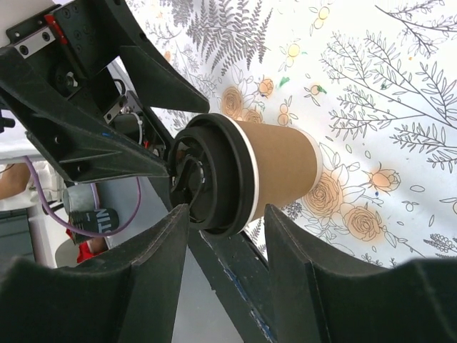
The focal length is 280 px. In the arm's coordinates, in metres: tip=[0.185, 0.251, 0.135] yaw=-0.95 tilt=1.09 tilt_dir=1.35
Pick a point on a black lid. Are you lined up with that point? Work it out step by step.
Black lid: pixel (210, 162)
Spot straight below the gripper: (347, 184)
Offset right in the image ≈ -0.025 m
Offset up in the image ≈ 0.023 m
Image right, in the arm's axes = (cos(yaw), sin(yaw)) = (cos(-0.95), sin(-0.95)) = (0.582, -0.813)
Image up, in the arm's axes = (-sin(yaw), cos(yaw)) = (0.813, 0.582)
Move = offset right × image right + offset up × image up = -0.025 × (0.582, -0.813) + 0.023 × (0.813, 0.582) = (0.004, 0.034) m
New position = tip + move = (0.185, 0.251) + (0.004, 0.034) = (0.189, 0.285) m
Distance to move = √(0.004² + 0.034²) = 0.034 m
Lined up (within 0.02 m)? 0.034 ≥ 0.02, so no
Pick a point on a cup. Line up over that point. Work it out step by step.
Cup: pixel (232, 167)
Spot straight below the gripper: (347, 184)
Offset right in the image ≈ -0.019 m
Offset up in the image ≈ 0.020 m
Image right, in the arm's axes = (cos(yaw), sin(yaw)) = (cos(-0.95), sin(-0.95)) = (0.582, -0.813)
Image up, in the arm's axes = (-sin(yaw), cos(yaw)) = (0.813, 0.582)
Move = offset right × image right + offset up × image up = -0.019 × (0.582, -0.813) + 0.020 × (0.813, 0.582) = (0.005, 0.027) m
New position = tip + move = (0.185, 0.251) + (0.005, 0.027) = (0.190, 0.278) m
Distance to move = √(0.005² + 0.027²) = 0.027 m
Lined up before moving (within 0.02 m)? 0.027 ≥ 0.02, so no
